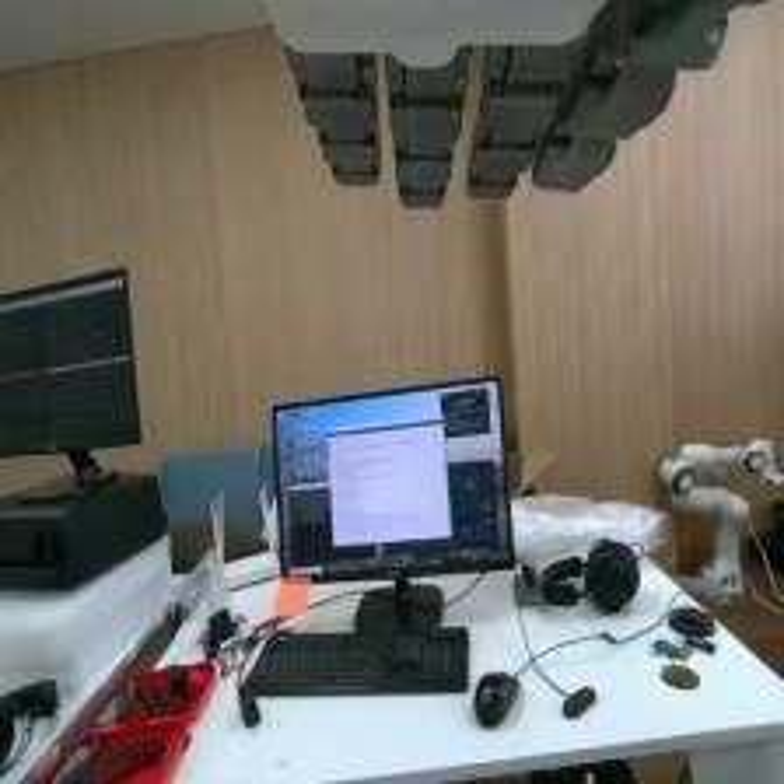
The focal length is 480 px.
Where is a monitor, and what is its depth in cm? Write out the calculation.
Pixel: (397, 484)
Edges: (281, 514), (504, 498)
Apparent size = √((504 − 281)² + (514 − 498)²) = 224 px
Real size ≈ 51.0 cm
Distance from the camera = focal length × real size / apparent size = 480 × 51.0 / 224 = 109.3 cm
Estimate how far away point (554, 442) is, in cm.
253.3
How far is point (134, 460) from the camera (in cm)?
272.9
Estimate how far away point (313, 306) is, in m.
2.68
